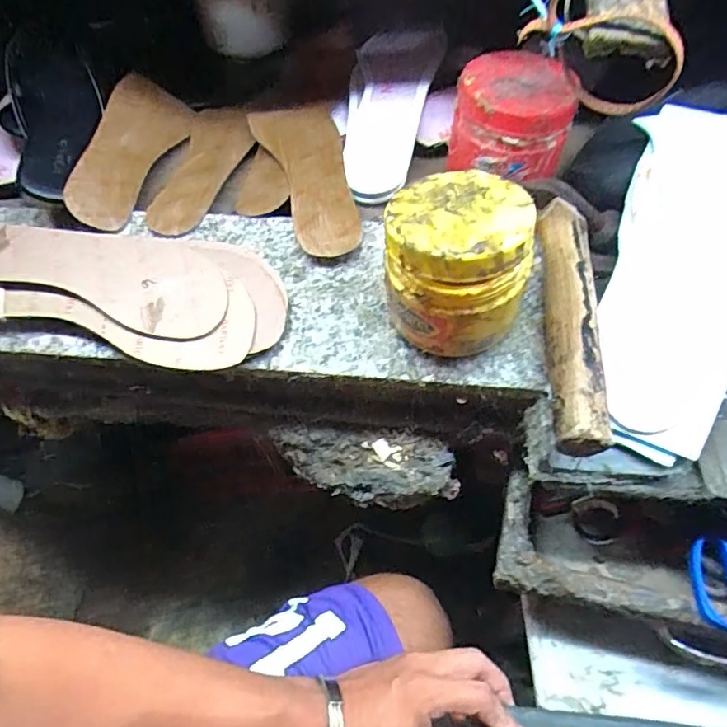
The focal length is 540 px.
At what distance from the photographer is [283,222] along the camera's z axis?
477mm

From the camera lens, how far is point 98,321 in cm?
41.6

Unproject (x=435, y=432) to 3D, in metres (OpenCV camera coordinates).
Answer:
(0.060, 0.057, 0.453)

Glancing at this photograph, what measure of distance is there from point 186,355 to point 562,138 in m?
0.346

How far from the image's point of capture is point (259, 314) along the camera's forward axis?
1.374 ft

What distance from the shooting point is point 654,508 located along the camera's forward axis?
436 mm

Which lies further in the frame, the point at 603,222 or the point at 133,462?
the point at 133,462

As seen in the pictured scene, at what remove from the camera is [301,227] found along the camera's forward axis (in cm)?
45.4

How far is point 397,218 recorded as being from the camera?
0.338 metres

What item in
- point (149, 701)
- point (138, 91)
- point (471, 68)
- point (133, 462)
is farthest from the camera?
point (133, 462)

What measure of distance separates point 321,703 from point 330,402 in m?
0.226

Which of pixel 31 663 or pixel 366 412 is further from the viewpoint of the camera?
pixel 366 412

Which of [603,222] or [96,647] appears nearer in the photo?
[96,647]

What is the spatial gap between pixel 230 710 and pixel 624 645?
32.2 centimetres

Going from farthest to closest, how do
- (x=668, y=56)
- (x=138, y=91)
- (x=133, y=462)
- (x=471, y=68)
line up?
(x=133, y=462)
(x=138, y=91)
(x=471, y=68)
(x=668, y=56)

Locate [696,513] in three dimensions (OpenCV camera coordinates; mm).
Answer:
(265, 120, 431)

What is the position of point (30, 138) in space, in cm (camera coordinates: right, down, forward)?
(-31.7, -21.4, 51.8)

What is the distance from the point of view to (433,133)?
0.525m

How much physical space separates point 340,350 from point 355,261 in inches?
3.23

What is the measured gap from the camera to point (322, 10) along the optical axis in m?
0.500

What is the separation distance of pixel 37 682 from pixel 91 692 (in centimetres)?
3.2

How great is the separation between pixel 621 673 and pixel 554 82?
483 mm

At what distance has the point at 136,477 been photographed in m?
1.040
